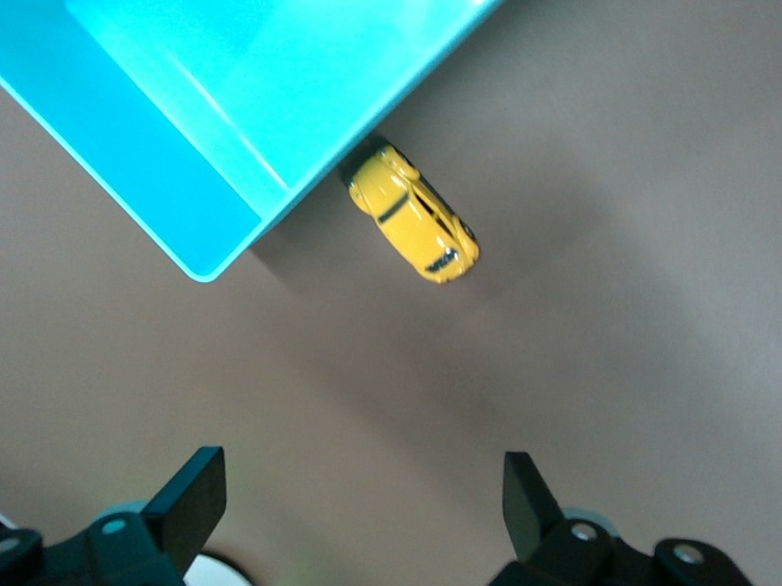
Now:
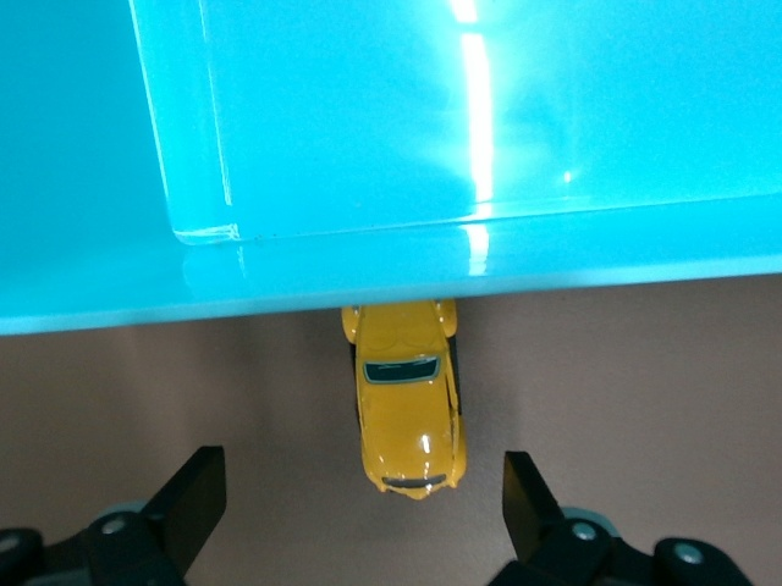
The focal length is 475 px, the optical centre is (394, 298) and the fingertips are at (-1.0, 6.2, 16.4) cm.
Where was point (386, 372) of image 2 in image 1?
[387, 214]
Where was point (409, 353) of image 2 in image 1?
[394, 198]
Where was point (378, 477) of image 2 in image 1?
[423, 270]
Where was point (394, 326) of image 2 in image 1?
[378, 190]
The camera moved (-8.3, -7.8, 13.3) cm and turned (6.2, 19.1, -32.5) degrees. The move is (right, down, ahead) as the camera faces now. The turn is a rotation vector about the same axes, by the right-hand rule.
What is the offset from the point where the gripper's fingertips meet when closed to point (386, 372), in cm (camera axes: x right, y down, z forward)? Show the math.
Same point in image 1: (387, 214)
Lens distortion: small
Corrected for the turn = (387, 214) rotated by (-6.2, -19.1, 32.5) degrees = (267, 226)
Parallax in y = 226 - 372 = -146 px
Pixels from centre = 226 - 298 = -72 px
Depth = (focal length · move down - pixels from centre · move ahead) / parallax = (475 · (-7.8) - (-72) · 13.3) / (-146) = (-3705 - (-957.6)) / (-146) = -2747.4 / (-146) = 18.8 cm
Right of the camera = (x - centre x) · depth / focal length = (386 - 394) · 18.8 / 475 = -0.3 cm
Down from the camera = (y - centre y) · depth / focal length = (372 - 298) · 18.8 / 475 = 2.9 cm
From the fingertips = (right, down, depth) - fingertips = (-0.3, 2.9, 18.8) - (-1.0, 6.2, 16.4) = (0.7, -3.3, 2.4) cm
Between the fingers? no
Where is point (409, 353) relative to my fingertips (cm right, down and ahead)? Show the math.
Same point in image 1: (394, 198)
Lens distortion: small
Corrected for the turn = (394, 198) rotated by (-6.2, -19.1, 32.5) degrees = (282, 217)
Parallax in y = 217 - 353 = -136 px
Pixels from centre = 217 - 298 = -81 px
Depth = (focal length · move down - pixels from centre · move ahead) / parallax = (475 · (-7.8) - (-81) · 13.3) / (-136) = (-3705 - (-1077.3)) / (-136) = -2627.7 / (-136) = 19.3 cm
Right of the camera = (x - centre x) · depth / focal length = (409 - 394) · 19.3 / 475 = 0.6 cm
Down from the camera = (y - centre y) · depth / focal length = (353 - 298) · 19.3 / 475 = 2.2 cm
From the fingertips = (right, down, depth) - fingertips = (0.6, 2.2, 19.3) - (-1.0, 6.2, 16.4) = (1.6, -4.0, 2.9) cm
Between the fingers? no
